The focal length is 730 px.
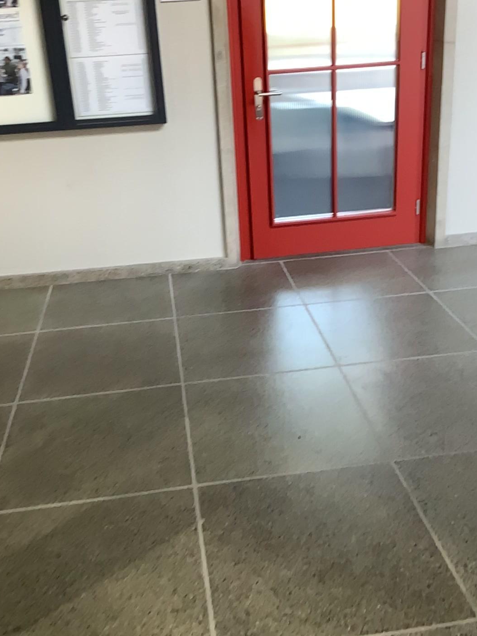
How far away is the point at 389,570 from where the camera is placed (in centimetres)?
207

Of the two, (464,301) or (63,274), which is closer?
(464,301)

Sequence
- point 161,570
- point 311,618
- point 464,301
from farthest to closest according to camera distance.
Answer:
point 464,301, point 161,570, point 311,618

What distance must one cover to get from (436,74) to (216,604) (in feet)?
10.7

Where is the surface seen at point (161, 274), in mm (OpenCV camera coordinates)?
(-447, -253, 4235)

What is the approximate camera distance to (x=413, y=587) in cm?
201

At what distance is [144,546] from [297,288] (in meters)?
2.06

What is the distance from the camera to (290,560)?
83.7 inches

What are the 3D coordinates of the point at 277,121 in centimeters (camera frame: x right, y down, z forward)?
(22, -113, 411)

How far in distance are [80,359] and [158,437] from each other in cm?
78

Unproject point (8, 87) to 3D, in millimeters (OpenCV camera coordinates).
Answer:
(-1211, -1213, 3789)

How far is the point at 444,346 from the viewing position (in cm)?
327

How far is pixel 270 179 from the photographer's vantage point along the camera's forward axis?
425cm

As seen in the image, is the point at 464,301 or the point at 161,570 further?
the point at 464,301

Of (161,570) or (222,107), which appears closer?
(161,570)

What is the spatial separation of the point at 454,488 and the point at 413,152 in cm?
250

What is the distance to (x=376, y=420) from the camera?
2753mm

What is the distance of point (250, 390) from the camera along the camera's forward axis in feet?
9.88

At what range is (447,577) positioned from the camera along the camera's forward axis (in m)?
2.03

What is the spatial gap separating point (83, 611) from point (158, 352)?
59.2 inches

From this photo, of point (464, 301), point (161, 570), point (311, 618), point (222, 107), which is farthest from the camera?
point (222, 107)

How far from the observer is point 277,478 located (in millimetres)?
2475

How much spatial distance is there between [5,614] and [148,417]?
3.24ft
